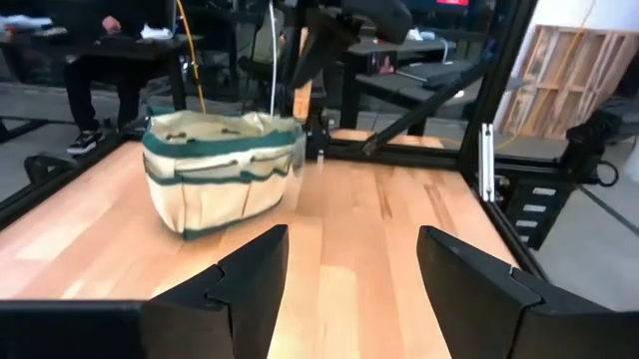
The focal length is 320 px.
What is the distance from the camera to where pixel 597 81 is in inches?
121.42

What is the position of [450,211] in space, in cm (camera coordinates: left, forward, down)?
(-22.5, 56.4, 5.1)

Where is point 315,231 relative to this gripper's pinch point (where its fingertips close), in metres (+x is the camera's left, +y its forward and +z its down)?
(0.021, 0.378, 0.055)

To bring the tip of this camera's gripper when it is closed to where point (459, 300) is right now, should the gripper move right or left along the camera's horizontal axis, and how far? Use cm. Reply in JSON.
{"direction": "right", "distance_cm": 2.4}

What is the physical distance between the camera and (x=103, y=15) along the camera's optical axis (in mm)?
2037

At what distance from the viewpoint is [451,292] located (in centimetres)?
8.3

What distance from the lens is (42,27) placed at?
1.896 m

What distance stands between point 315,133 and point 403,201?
9.18 inches

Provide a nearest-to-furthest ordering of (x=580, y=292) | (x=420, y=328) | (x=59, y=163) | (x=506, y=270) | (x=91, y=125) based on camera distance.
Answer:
(x=506, y=270), (x=420, y=328), (x=59, y=163), (x=580, y=292), (x=91, y=125)

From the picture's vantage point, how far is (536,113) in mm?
3270

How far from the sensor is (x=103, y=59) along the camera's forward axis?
2097 mm

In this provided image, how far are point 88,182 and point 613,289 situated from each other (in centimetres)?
215.8

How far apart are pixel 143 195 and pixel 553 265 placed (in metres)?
1.951

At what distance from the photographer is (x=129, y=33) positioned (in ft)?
6.807

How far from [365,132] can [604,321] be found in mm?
803

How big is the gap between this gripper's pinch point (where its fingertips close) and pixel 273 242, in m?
0.032

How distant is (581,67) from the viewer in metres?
3.042

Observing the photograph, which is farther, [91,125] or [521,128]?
[521,128]

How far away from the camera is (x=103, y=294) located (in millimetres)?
362

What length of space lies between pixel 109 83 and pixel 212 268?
8.565 ft

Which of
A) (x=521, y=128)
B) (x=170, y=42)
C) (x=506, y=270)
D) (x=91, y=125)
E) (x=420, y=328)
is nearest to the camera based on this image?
(x=506, y=270)

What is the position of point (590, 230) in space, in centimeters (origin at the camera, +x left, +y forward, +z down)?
(-167.4, 199.5, 29.9)

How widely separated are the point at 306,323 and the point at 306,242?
13.2 centimetres

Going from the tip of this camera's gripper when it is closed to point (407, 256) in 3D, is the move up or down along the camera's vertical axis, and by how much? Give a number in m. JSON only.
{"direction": "down", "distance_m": 0.086}

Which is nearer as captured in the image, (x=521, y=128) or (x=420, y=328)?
(x=420, y=328)

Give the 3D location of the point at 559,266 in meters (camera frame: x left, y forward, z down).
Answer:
(-1.248, 1.682, 0.441)

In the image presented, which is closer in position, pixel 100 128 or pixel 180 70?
pixel 180 70
